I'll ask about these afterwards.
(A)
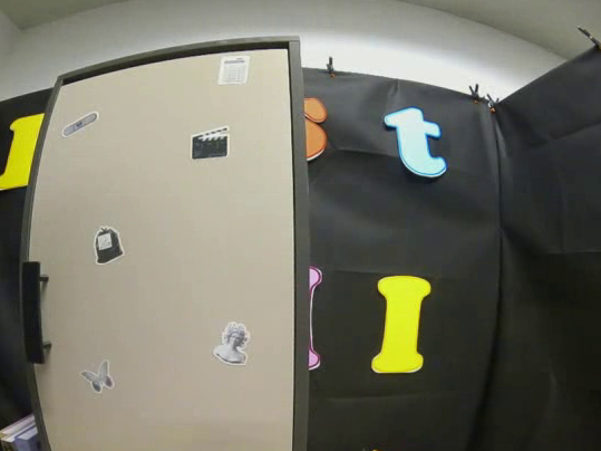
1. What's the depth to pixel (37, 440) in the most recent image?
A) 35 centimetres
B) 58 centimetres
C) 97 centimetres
A
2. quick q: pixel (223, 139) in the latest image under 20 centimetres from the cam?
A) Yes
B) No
B
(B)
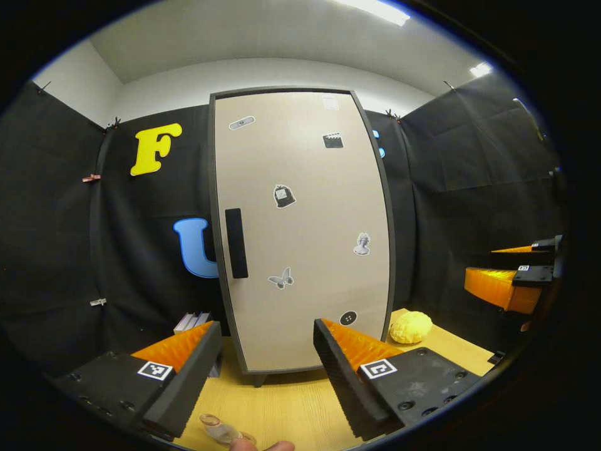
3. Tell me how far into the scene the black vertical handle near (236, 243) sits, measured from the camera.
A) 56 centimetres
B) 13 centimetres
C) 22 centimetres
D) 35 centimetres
D
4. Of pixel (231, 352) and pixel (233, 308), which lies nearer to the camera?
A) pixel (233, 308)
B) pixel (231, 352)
A
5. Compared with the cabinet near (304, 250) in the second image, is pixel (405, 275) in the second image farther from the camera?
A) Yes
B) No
A
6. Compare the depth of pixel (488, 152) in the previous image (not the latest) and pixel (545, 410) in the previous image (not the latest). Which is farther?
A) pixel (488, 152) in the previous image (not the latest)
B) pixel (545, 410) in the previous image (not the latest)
A
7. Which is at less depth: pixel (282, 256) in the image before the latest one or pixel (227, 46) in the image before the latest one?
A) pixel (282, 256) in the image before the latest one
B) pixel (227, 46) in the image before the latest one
A
